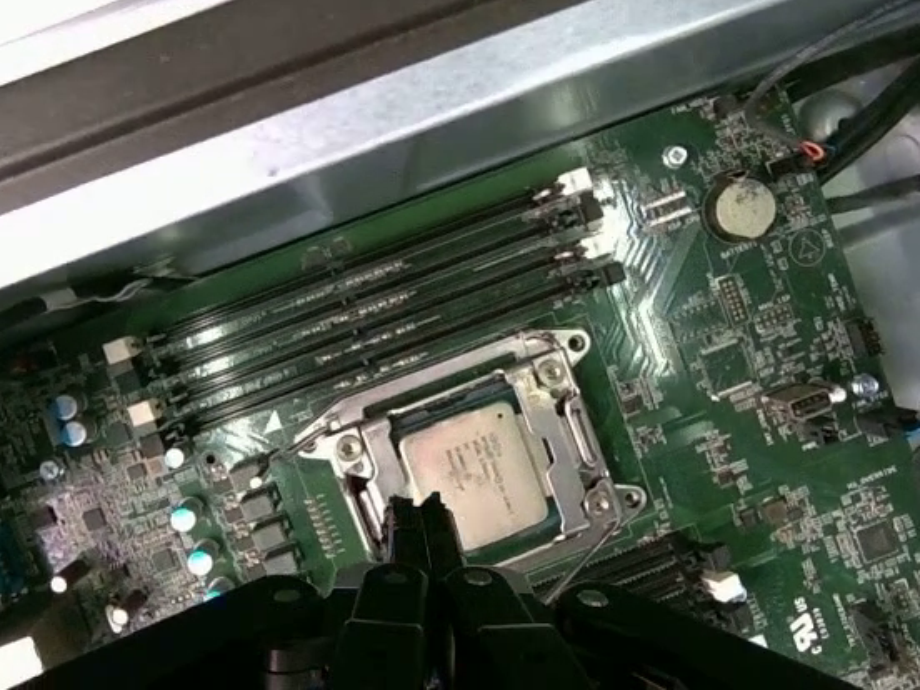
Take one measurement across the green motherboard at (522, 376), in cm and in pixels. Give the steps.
Real size ≈ 28.9 cm
Opposite edges: (21, 346), (888, 399)
Size in pixels = √((888 − 21)² + (399 − 346)²) = 869 px
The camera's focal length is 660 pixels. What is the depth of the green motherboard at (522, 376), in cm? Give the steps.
Depth = focal length × real size ÷ size in pixels = 660 × 28.9 ÷ 869 = 21.9 cm
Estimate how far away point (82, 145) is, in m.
0.065
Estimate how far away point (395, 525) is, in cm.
14.5
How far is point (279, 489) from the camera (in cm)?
21.7
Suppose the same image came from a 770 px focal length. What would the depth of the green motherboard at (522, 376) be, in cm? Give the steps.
Depth = focal length × real size ÷ size in pixels = 770 × 28.9 ÷ 869 = 25.6 cm
